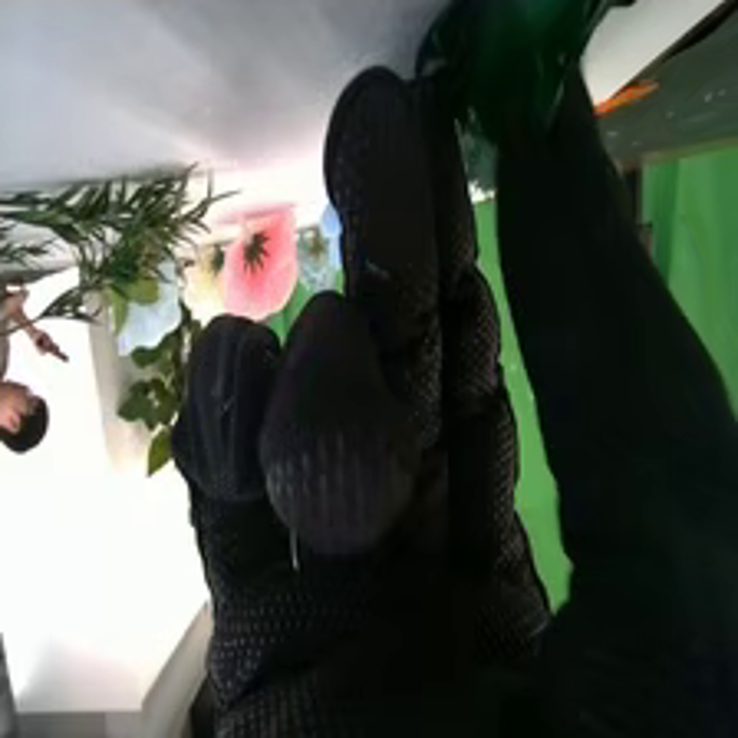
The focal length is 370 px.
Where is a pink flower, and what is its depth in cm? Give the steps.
Location: (258, 271)
Edge pixels: (225, 263), (294, 263)
Apparent span = 294 - 225 = 69 px
True span: about 4.2 cm
Distance from the camera = focal length * true span / apparent span = 370 * 4.2 / 69 = 22.5 cm
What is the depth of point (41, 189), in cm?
11.7
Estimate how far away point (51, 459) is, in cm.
250.8
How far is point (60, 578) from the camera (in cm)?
258.3
